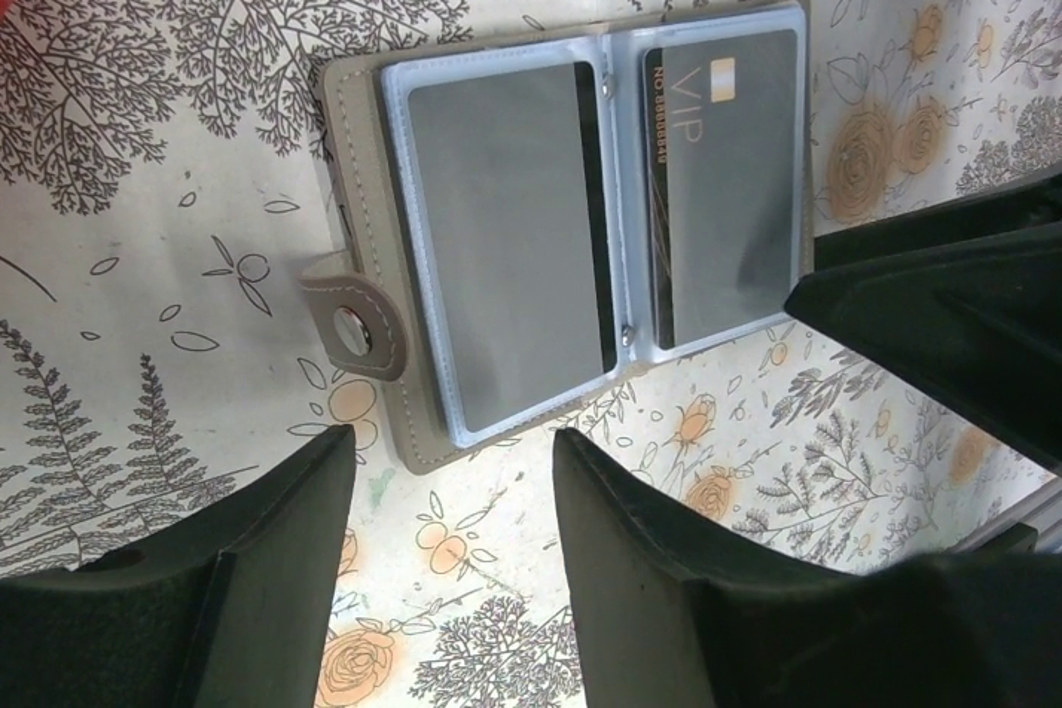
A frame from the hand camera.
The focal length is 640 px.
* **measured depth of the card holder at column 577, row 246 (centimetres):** 17.1
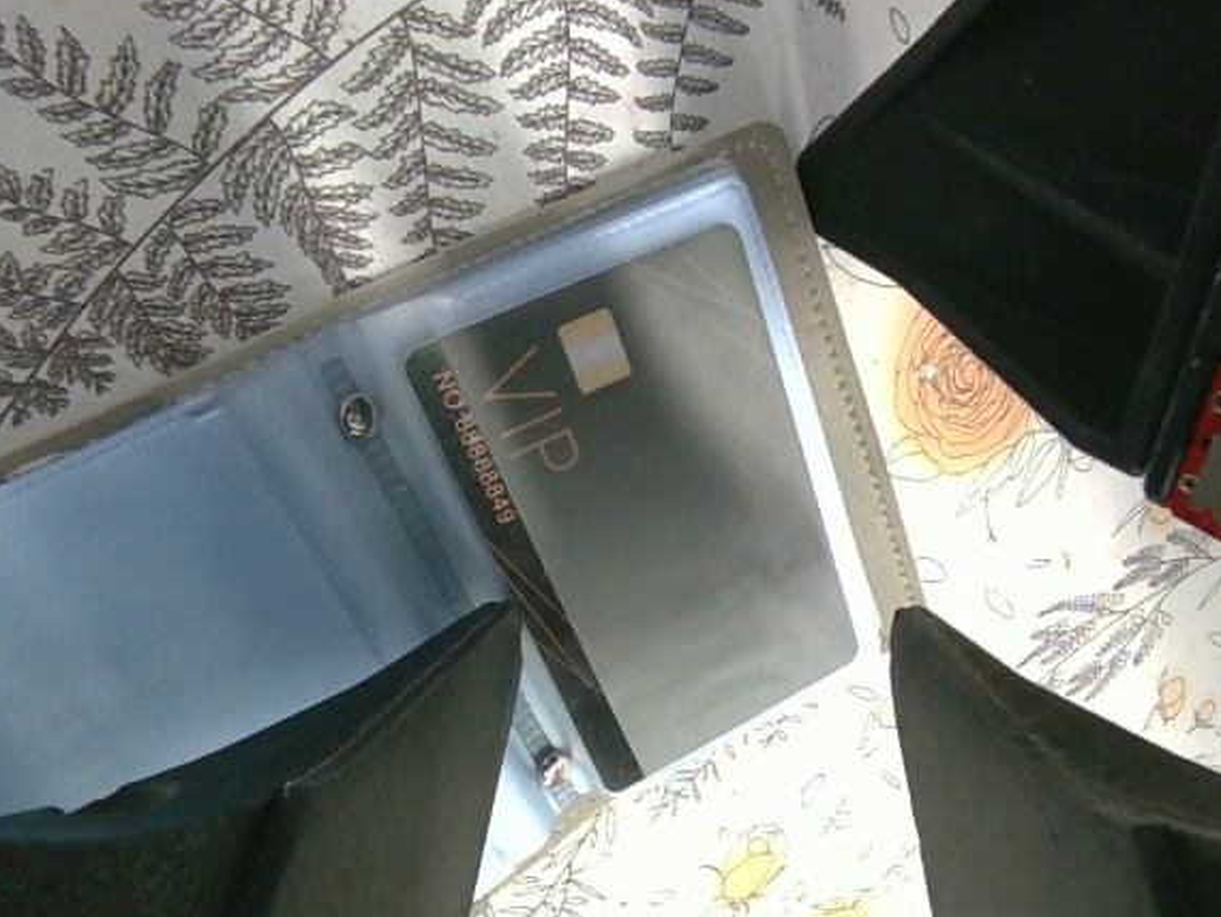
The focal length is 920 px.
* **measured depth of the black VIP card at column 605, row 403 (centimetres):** 14.2
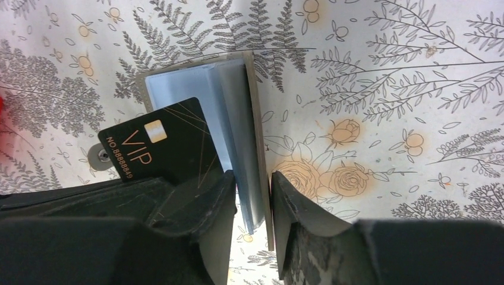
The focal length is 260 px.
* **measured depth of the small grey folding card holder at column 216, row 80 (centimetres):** 13.0
